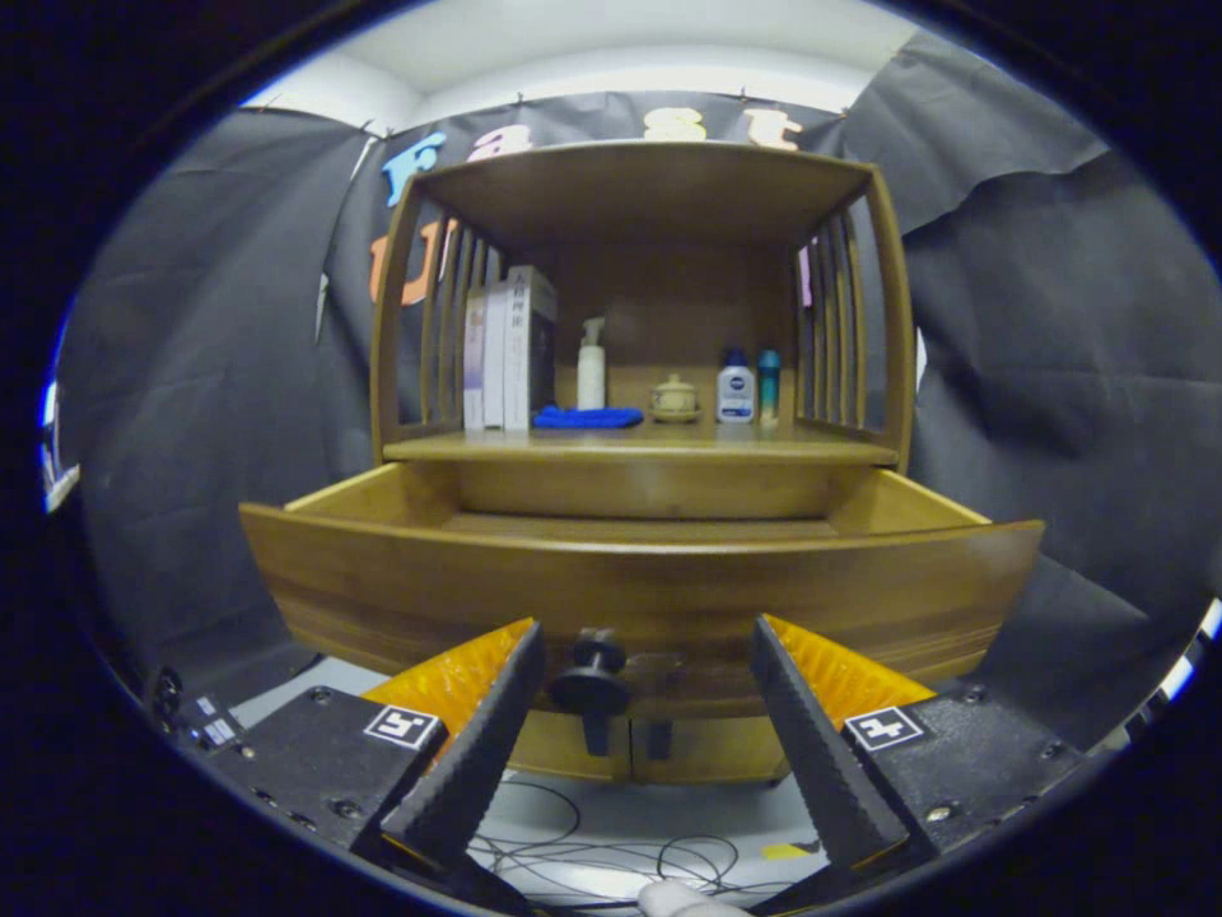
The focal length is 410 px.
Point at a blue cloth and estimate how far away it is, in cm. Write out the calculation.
Pixel: (609, 418)
Endpoints: (535, 417), (642, 417)
Span in the image = 642 - 535 = 107 px
Actual span ≈ 15.1 cm
Depth = focal length × actual span / span in the image = 410 × 15.1 / 107 = 57.9 cm
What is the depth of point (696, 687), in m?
0.17
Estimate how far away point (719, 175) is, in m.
0.37
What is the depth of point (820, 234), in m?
0.48
